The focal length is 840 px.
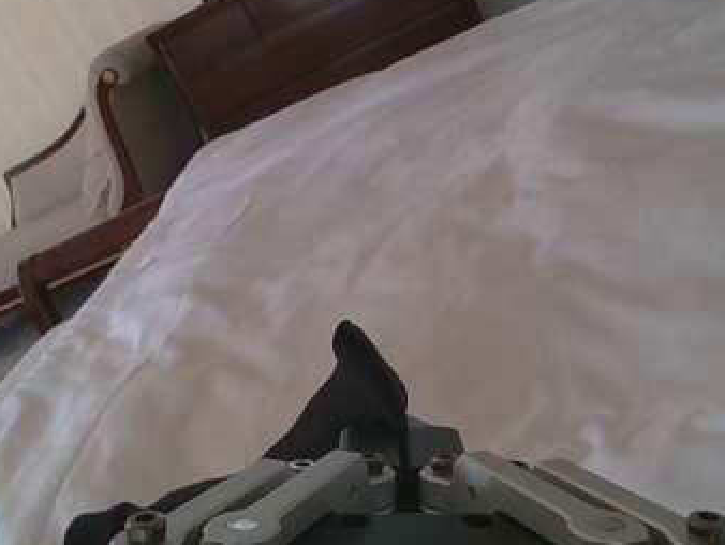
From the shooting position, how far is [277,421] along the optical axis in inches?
23.91

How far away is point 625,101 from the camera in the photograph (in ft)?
2.59

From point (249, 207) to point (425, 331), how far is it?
57.6cm

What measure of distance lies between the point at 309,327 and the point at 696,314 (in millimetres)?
328

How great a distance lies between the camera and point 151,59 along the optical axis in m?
3.22

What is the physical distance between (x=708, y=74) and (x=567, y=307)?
1.092ft

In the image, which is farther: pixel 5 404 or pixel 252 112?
pixel 252 112

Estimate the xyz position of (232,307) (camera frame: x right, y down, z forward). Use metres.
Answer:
(-0.131, 0.036, 0.849)

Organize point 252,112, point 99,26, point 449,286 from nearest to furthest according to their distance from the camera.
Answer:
point 449,286 → point 252,112 → point 99,26

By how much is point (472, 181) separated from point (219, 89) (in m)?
2.58

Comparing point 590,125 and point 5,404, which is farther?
point 5,404

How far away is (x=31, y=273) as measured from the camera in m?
1.89

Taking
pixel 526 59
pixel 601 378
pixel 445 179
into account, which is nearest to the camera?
pixel 601 378

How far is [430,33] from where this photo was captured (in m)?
3.04

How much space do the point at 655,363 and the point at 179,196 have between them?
1134mm

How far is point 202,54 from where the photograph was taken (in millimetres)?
3188

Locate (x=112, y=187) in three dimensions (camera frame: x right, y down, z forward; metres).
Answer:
(-0.969, -0.329, 3.240)

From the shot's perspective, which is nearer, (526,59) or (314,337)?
(314,337)

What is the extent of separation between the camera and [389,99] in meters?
1.30

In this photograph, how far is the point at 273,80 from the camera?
3196 mm

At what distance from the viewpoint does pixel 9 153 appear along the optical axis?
4.00m

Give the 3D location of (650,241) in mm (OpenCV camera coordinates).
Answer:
(202, -22, 589)

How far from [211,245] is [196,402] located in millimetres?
398
